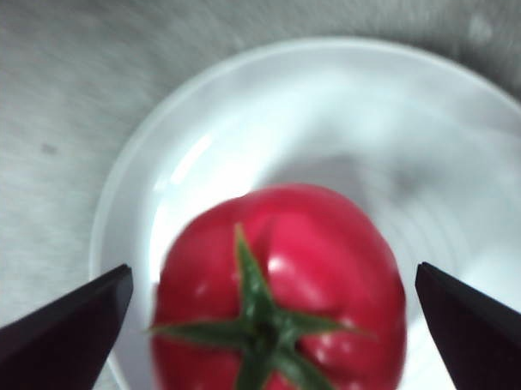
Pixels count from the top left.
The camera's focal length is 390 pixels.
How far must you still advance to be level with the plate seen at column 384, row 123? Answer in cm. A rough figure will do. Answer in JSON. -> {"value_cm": 4}
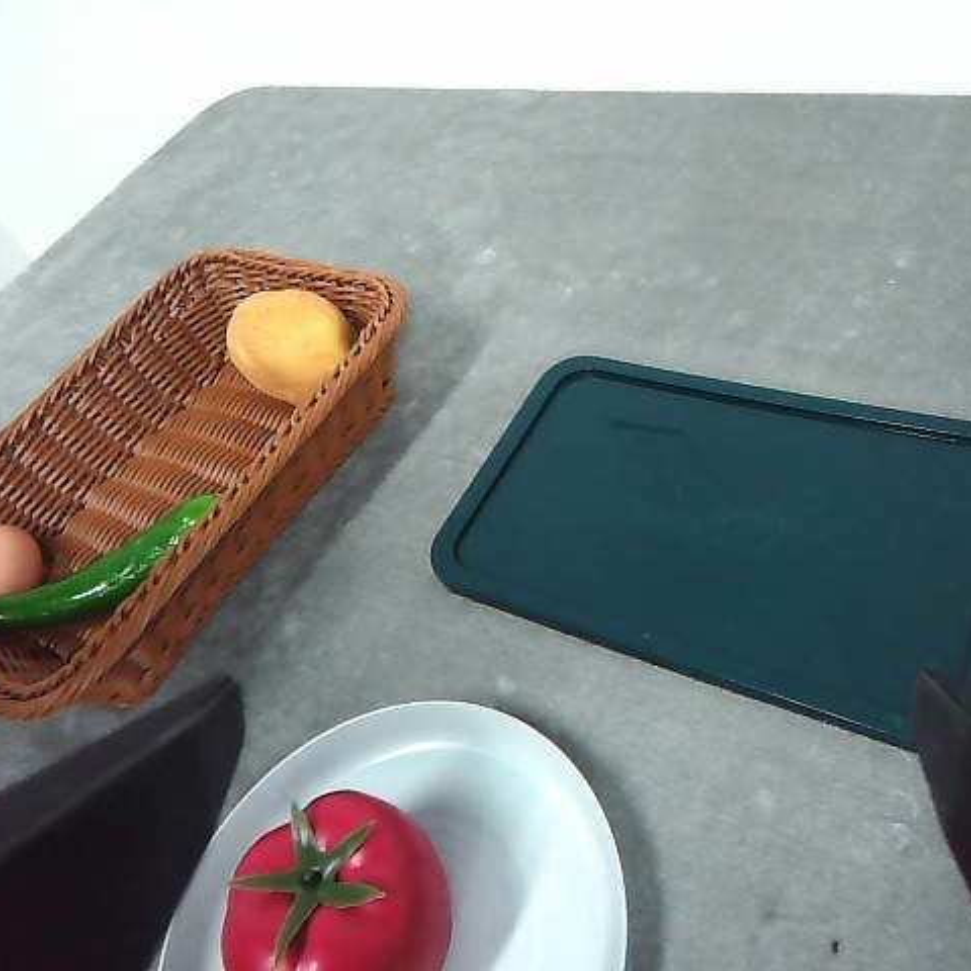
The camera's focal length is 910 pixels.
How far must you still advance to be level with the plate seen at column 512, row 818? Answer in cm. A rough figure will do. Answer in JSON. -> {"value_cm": 19}
